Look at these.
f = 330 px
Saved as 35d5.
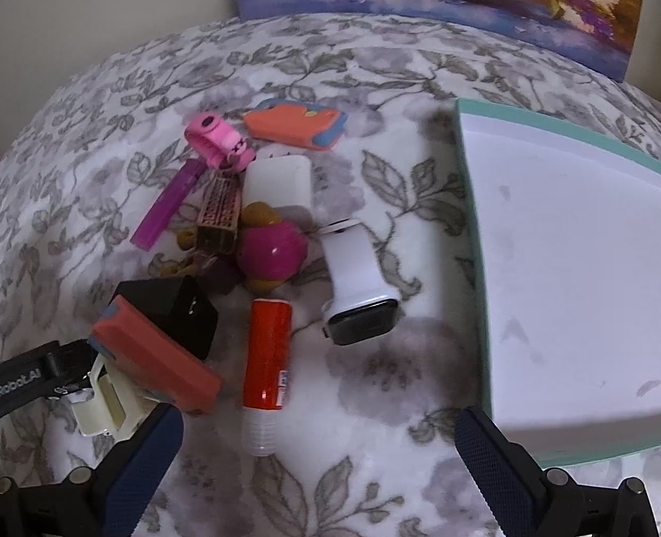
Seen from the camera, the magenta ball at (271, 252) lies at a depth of 16 cm.
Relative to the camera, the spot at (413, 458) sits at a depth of 13 cm.
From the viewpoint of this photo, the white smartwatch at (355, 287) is 12 cm away.
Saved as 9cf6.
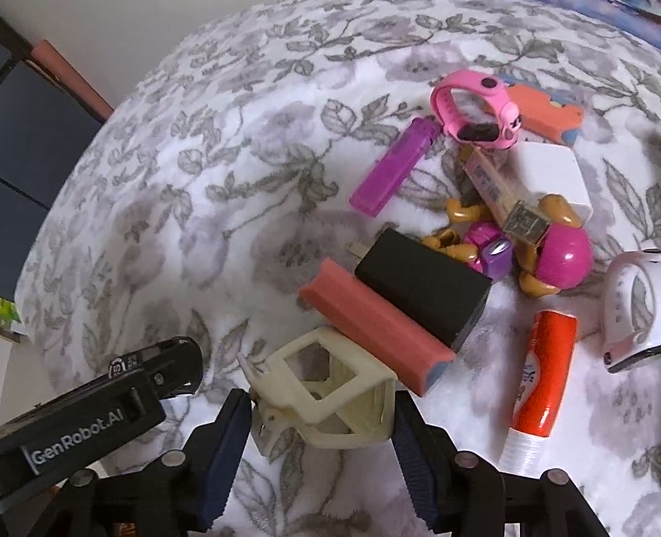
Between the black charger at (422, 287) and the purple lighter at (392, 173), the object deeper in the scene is the purple lighter.
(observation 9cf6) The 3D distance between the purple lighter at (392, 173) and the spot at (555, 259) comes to 10 cm.
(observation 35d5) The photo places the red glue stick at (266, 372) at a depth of 14 cm.
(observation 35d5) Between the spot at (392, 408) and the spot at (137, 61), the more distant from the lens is the spot at (137, 61).
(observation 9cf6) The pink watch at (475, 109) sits 20 cm from the camera.
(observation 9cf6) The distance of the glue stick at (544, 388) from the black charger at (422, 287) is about 7 cm.
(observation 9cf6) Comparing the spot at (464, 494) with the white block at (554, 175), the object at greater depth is the white block at (554, 175).
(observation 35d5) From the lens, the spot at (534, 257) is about 17 cm away.
